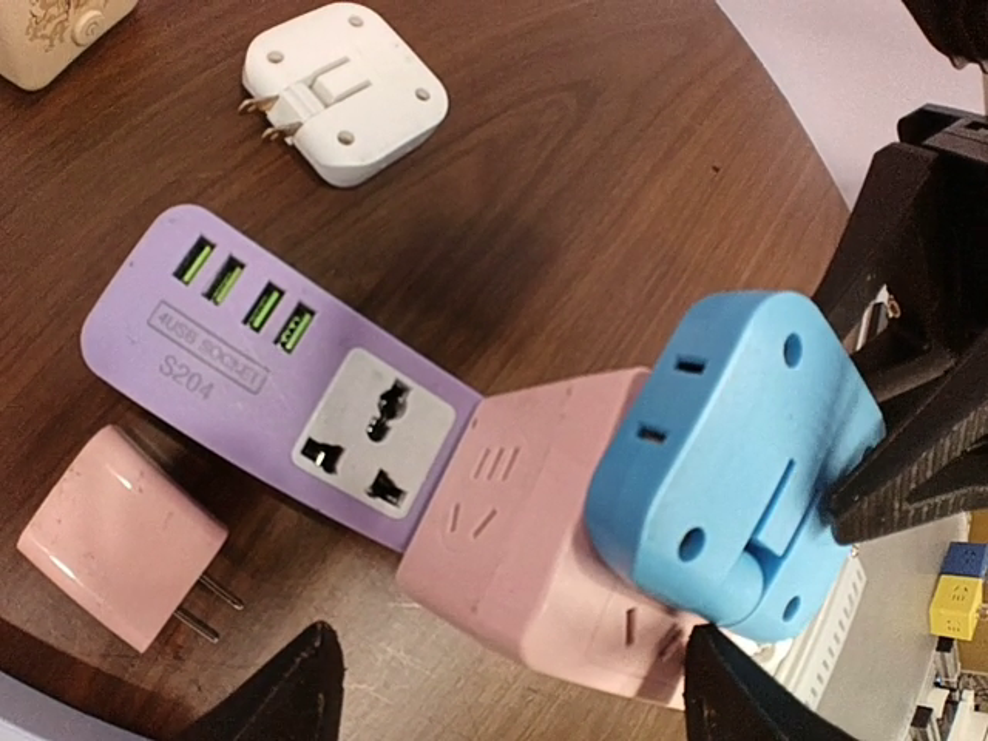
[request] Should the hand be moved left or right to match up with the white plug at x=341, y=88?
[A] left [B] right
[reply] [A] left
[request] Tell me the sideways offset of the pink socket block at x=502, y=562 relative to the end effector.
[reply] left: 0.002m
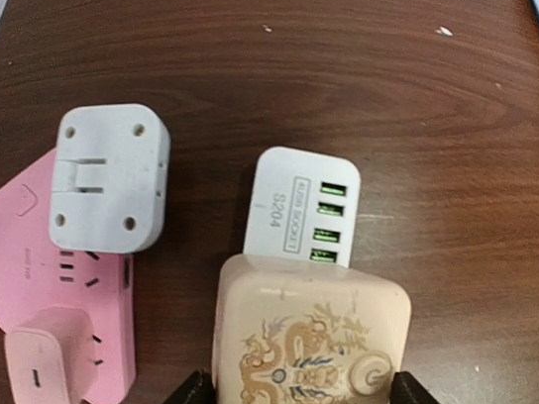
[request] Tell me the sideways offset of the beige cube plug at x=311, y=336 relative to the end effector.
[reply] right: 0.002m
